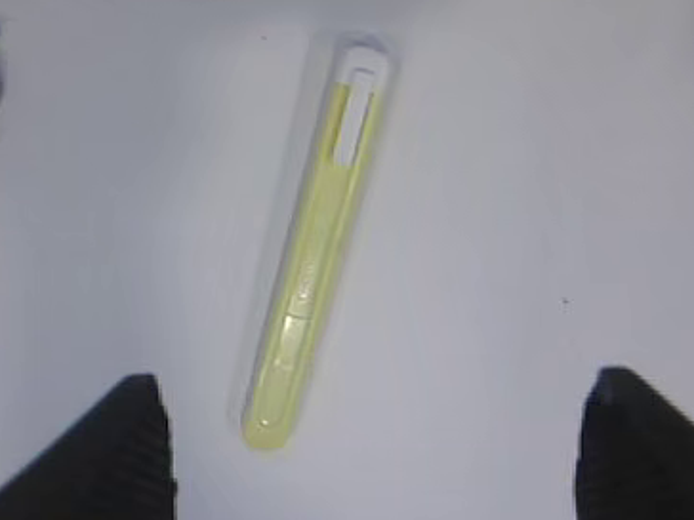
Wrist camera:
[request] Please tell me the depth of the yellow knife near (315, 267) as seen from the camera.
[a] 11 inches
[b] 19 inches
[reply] a
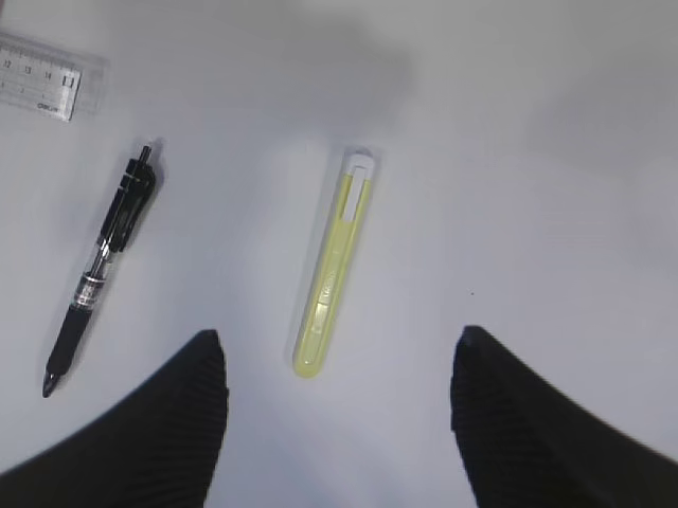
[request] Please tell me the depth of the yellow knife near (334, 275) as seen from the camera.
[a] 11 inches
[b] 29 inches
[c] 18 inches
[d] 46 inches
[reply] a
